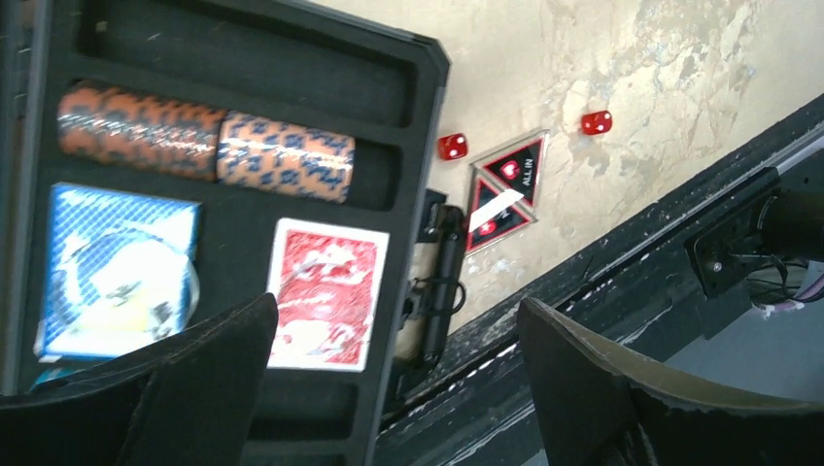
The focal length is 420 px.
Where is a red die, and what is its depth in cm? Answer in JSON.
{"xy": [596, 121], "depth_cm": 33.7}
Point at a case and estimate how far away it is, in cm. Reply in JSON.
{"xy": [290, 62], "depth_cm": 25.3}
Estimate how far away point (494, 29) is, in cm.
31.6
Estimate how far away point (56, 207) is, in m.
0.207
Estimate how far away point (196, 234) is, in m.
0.228
